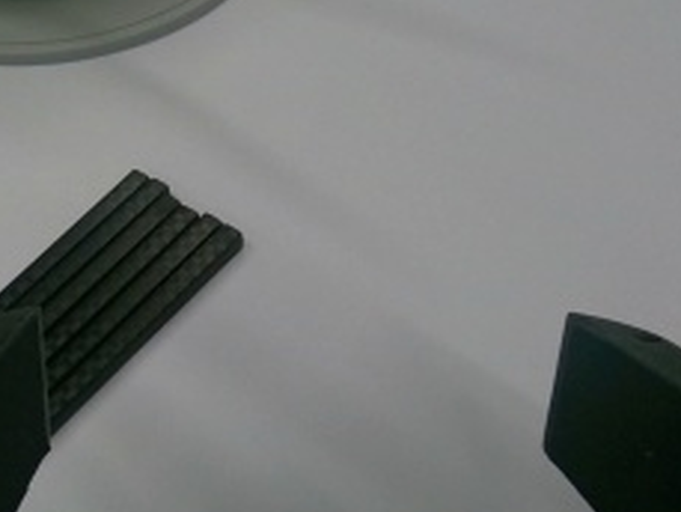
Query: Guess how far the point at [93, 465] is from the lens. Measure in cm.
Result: 13.2 cm.
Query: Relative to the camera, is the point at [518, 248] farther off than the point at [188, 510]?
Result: Yes.
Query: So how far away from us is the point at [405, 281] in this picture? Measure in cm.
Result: 17.0 cm.
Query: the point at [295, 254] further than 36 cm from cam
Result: No.
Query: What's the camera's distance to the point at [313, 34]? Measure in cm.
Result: 22.7 cm.
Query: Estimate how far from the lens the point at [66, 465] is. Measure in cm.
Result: 13.1 cm.
